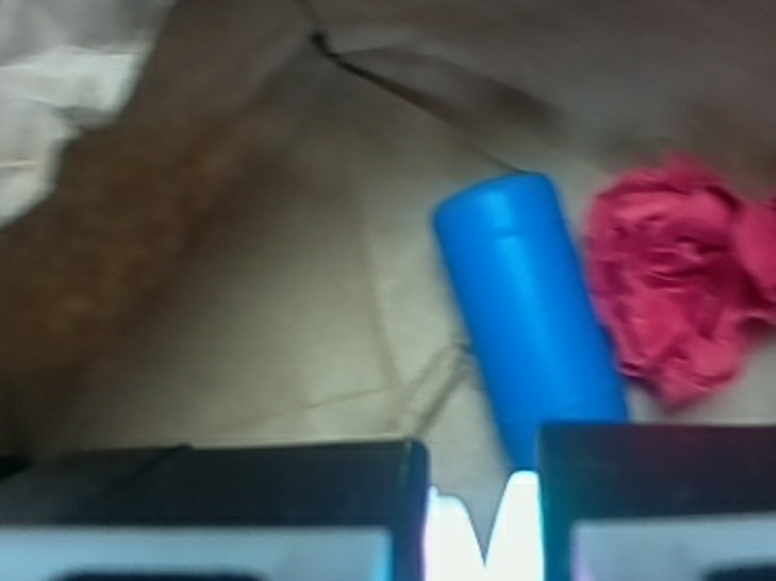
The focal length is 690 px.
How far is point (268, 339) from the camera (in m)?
0.199
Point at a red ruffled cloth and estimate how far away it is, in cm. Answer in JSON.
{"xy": [700, 266], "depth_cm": 16.3}
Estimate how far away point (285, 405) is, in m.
0.192
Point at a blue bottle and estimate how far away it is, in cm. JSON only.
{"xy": [511, 256], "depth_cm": 16.9}
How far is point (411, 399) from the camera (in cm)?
18.8
